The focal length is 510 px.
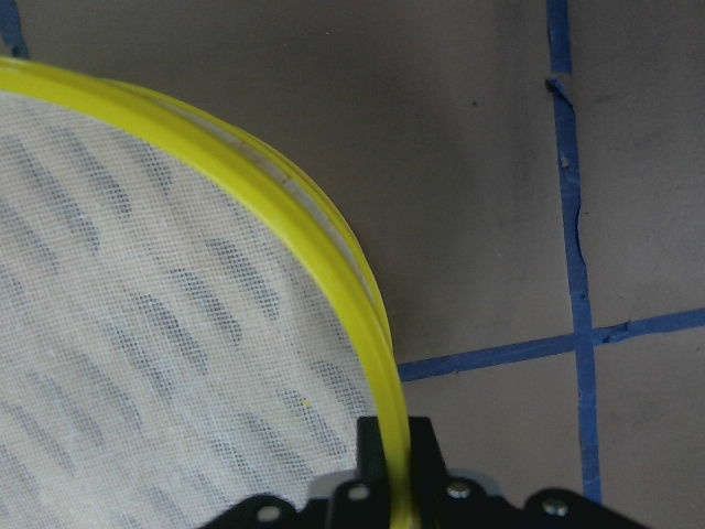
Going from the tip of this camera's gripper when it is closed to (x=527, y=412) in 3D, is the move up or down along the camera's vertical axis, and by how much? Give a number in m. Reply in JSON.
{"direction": "down", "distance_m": 0.021}

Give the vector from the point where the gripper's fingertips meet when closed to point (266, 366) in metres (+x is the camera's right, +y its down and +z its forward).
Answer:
(-0.044, -0.021, 0.027)

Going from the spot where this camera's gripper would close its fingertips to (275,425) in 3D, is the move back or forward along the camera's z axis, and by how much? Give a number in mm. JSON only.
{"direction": "forward", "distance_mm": 29}

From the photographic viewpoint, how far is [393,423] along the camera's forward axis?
0.450 feet

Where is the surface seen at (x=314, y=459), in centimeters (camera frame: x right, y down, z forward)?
(-1.4, 7.1, 18.8)

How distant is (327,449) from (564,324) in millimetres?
147

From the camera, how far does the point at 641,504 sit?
29.1 cm

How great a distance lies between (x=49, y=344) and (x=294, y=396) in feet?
0.316

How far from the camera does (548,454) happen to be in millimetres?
280

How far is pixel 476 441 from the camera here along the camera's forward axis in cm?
27.6

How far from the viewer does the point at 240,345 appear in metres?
0.188

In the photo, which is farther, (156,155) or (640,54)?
(640,54)

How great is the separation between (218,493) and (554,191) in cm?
20.3

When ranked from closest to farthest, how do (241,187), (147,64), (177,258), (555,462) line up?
(241,187) → (177,258) → (147,64) → (555,462)

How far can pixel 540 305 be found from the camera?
0.860 feet

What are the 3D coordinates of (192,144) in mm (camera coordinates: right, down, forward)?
(-40, -30, 128)

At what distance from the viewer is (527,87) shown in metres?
0.239

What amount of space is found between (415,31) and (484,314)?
0.140 m

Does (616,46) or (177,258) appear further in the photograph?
(616,46)

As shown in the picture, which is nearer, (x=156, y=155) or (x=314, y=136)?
(x=156, y=155)

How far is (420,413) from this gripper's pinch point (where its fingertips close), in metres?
0.114

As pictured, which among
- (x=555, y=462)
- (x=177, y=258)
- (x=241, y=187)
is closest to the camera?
(x=241, y=187)

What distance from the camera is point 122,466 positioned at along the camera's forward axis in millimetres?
204

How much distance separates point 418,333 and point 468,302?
0.030m

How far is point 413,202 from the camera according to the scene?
247 mm

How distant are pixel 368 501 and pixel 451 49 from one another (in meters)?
0.199

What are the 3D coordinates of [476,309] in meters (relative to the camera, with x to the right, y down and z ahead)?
(0.062, 0.022, 0.260)
